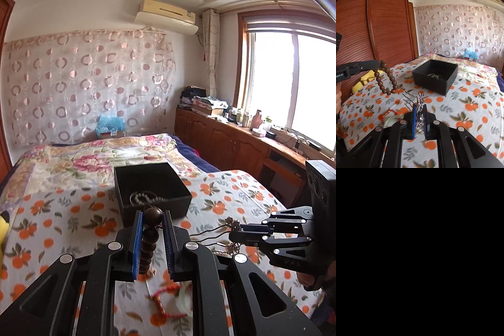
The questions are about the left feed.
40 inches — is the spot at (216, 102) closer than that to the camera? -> No.
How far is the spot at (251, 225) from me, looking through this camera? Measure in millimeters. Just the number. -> 182
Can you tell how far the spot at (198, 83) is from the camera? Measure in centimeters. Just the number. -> 220.9
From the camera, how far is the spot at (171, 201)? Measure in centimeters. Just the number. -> 26.8
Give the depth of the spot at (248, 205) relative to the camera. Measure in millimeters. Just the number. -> 366
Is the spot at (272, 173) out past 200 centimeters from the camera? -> No.
